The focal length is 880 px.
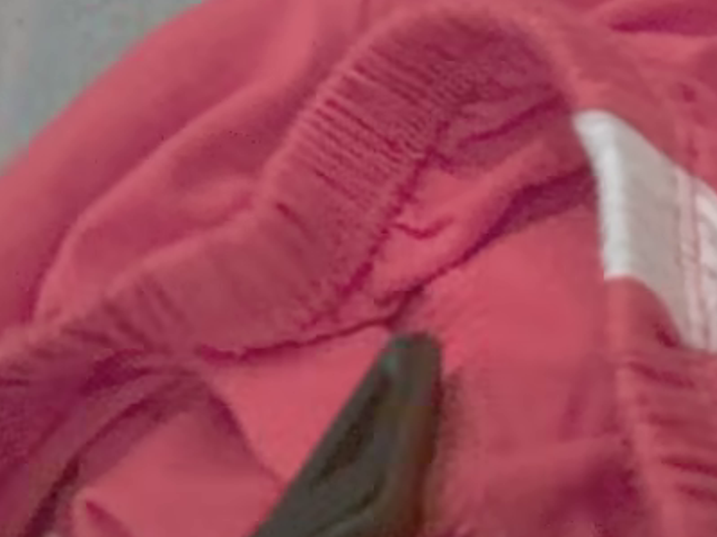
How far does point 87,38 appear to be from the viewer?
246 millimetres

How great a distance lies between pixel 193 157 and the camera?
0.138m

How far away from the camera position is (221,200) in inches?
5.36

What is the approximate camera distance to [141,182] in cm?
13.9

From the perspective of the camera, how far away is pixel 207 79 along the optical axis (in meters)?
0.148

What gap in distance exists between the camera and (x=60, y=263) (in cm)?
14.1
